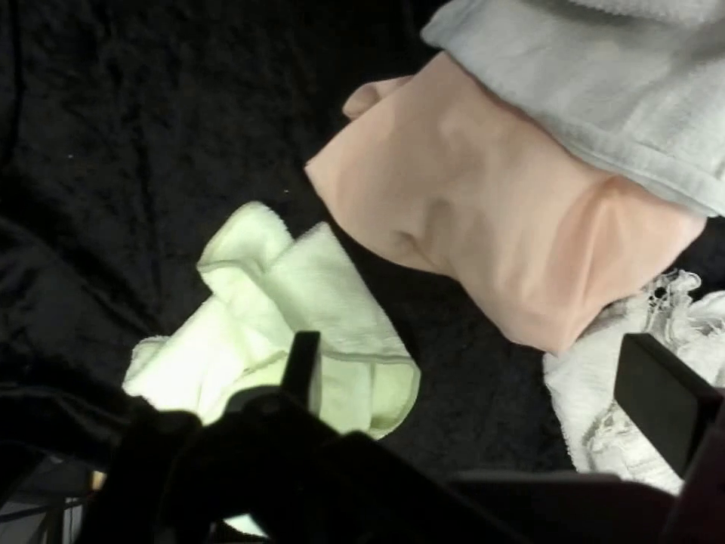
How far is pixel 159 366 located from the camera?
33.0 cm

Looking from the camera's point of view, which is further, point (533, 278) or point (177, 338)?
point (177, 338)

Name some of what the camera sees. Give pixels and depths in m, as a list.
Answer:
- pale green cloth (258,301): 0.306 m
- peach-orange cloth (478,189): 0.295 m
- greyish-white towel (636,98): 0.287 m

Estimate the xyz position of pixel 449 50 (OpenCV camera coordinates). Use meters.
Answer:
(0.048, -0.121, 0.303)

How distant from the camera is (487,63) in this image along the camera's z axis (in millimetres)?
300

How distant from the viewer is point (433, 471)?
41.5 cm

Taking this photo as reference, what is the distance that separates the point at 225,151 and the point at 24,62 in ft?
0.390

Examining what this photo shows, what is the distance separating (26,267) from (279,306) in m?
0.168

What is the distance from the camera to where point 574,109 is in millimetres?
292

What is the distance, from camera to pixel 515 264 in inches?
11.68

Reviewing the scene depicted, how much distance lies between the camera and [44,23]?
31.1 centimetres

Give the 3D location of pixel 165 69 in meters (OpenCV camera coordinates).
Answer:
(-0.114, -0.118, 0.323)

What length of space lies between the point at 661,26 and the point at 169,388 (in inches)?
13.20

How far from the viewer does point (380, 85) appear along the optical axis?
1.071 feet

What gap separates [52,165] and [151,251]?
0.074m

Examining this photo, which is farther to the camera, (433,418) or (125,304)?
(433,418)

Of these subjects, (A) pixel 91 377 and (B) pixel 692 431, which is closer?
(B) pixel 692 431

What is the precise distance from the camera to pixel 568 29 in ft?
0.973
